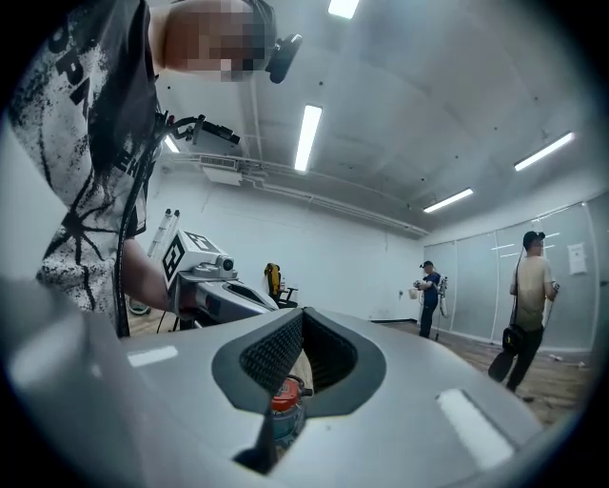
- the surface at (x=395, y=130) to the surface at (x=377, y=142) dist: 46 cm
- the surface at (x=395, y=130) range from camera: 214 cm
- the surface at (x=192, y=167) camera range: 353 cm
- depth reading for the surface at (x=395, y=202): 420 cm
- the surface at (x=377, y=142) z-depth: 253 cm
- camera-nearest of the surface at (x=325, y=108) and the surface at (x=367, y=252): The surface at (x=325, y=108)
